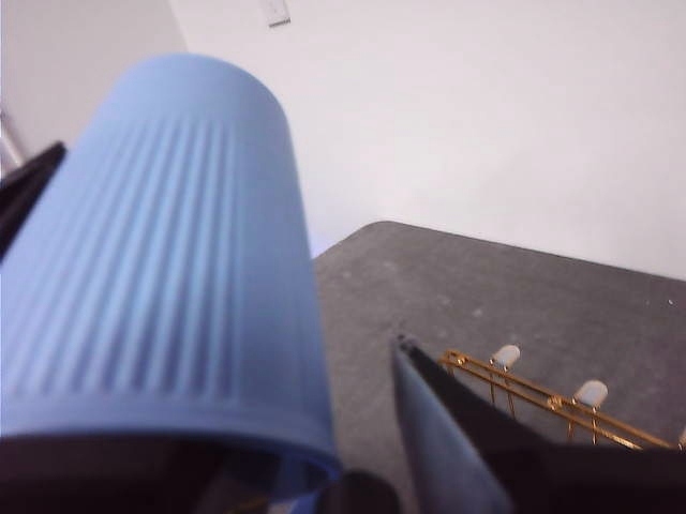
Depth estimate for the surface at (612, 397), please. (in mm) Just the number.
560
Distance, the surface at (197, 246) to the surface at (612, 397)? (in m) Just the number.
0.603
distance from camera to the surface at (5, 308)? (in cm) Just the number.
7.1
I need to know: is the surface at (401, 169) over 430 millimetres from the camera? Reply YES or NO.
YES
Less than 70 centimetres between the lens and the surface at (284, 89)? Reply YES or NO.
NO
